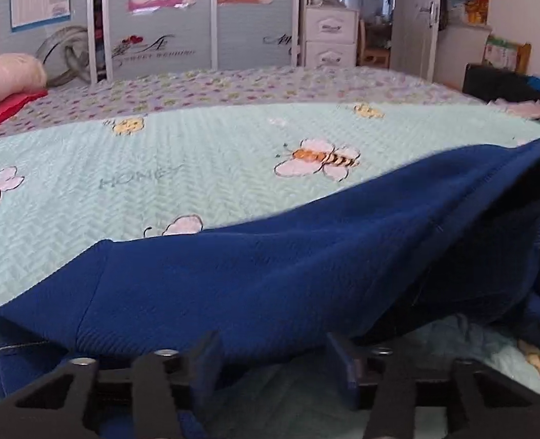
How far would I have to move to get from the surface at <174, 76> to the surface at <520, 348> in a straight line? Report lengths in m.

1.46 m

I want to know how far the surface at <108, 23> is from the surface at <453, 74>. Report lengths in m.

2.54 m

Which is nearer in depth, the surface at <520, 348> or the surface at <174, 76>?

the surface at <520, 348>

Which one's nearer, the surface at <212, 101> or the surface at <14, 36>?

the surface at <212, 101>

